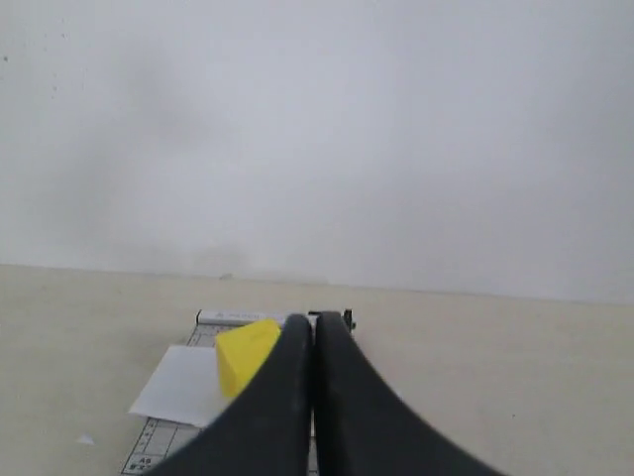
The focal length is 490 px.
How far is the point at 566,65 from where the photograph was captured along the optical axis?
1.823 ft

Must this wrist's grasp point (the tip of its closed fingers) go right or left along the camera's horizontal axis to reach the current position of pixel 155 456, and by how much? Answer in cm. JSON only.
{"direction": "left", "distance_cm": 13.7}

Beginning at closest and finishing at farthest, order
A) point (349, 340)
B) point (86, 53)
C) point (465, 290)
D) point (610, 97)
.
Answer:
point (349, 340) → point (610, 97) → point (86, 53) → point (465, 290)

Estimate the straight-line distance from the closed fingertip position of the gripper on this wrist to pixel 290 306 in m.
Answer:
0.572

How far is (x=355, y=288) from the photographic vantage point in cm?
72.6

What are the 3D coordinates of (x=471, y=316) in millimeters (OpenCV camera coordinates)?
(210, 135, 662)

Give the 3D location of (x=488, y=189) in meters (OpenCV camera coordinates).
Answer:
(0.224, -0.035, 0.634)

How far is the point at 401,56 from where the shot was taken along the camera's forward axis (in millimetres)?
571

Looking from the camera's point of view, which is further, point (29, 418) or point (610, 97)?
point (610, 97)

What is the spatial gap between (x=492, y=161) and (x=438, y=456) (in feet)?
1.963

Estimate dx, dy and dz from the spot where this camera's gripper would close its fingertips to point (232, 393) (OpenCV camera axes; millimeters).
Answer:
(-76, 131, 333)

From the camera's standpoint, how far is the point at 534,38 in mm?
546

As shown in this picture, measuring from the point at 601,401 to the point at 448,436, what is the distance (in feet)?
0.591

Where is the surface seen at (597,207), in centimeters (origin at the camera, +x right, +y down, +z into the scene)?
(35.9, -1.2, 62.7)

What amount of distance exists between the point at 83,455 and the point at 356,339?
0.320 m

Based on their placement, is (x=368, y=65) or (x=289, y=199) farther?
(x=289, y=199)

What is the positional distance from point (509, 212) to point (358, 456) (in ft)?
2.081

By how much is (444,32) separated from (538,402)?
16.40 inches

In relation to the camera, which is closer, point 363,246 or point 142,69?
point 142,69

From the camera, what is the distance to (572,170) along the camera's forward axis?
60.9cm

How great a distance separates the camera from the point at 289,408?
7.6 cm

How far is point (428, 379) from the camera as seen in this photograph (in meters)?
0.557

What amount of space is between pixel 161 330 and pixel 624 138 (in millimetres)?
618

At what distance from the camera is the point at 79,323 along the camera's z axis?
0.654 meters

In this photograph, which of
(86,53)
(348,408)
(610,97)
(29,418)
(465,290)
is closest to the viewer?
(348,408)

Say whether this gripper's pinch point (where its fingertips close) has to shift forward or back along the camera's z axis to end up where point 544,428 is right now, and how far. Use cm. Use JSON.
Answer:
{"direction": "forward", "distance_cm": 37.5}

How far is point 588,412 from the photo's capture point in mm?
514
